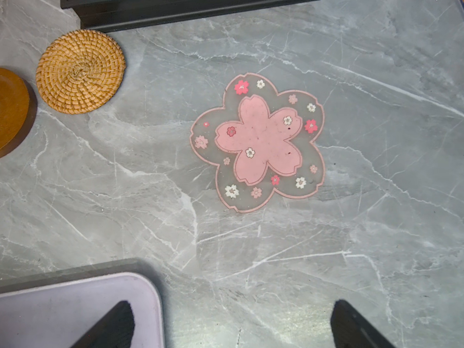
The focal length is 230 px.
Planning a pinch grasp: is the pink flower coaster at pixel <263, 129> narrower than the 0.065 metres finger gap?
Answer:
no
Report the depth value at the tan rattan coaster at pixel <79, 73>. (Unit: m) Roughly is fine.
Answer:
about 0.28 metres
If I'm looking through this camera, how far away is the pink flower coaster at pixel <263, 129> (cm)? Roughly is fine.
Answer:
about 26 centimetres
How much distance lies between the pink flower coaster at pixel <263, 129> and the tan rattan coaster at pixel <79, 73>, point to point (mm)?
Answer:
about 230 millimetres
